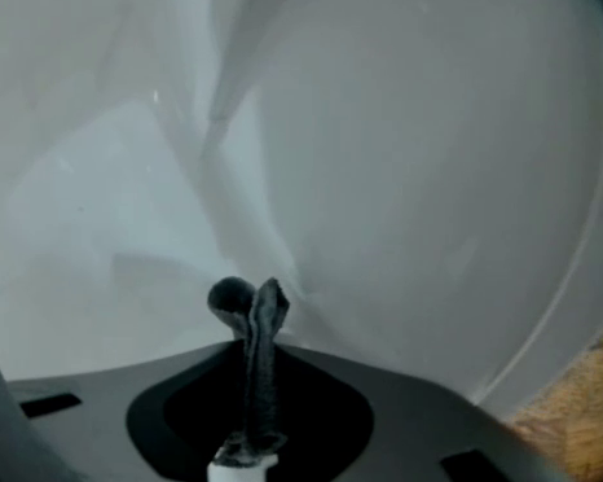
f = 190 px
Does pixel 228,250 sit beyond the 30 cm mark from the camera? Nope.
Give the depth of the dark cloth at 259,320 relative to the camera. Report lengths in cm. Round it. 10 cm.
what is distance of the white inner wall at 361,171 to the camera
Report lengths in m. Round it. 0.14 m.
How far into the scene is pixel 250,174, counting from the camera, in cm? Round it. 14 cm.
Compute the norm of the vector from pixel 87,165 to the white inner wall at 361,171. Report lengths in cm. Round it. 20 cm.
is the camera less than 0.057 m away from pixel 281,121 Nope.
